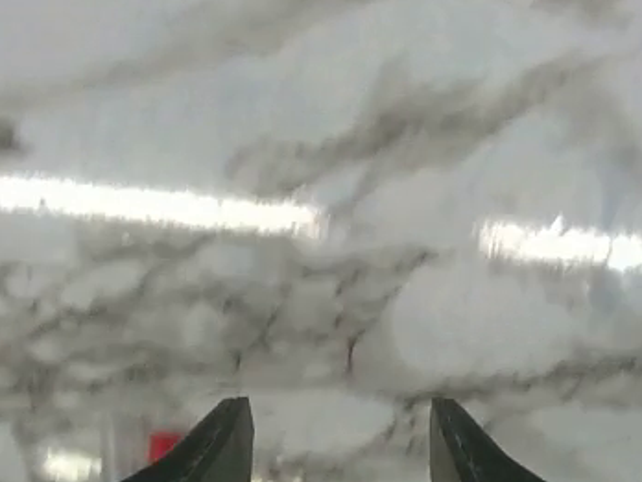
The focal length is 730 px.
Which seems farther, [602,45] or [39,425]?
[39,425]

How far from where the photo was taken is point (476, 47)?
25.3 cm

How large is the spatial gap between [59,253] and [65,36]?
78 millimetres

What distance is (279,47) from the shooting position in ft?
0.860

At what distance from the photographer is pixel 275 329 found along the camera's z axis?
0.260 m

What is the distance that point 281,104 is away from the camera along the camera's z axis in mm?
262

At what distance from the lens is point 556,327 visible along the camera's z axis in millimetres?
246

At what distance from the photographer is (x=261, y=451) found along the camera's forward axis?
0.259m

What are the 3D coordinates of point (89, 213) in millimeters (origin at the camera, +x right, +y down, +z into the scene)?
(-83, -9, 270)

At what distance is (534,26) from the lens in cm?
25.0

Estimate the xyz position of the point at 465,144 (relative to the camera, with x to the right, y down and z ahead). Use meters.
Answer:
(0.050, -0.033, 0.252)

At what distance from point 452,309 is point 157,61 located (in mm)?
136

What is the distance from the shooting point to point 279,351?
259 mm

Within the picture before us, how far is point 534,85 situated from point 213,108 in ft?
0.367

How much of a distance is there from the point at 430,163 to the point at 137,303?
0.382 feet

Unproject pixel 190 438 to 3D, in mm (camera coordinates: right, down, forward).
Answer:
(-21, 32, 118)

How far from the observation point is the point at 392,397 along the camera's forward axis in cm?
25.3

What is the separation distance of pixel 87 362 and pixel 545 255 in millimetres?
170

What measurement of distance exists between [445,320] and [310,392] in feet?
0.179

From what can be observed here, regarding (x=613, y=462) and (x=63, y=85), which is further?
(x=63, y=85)
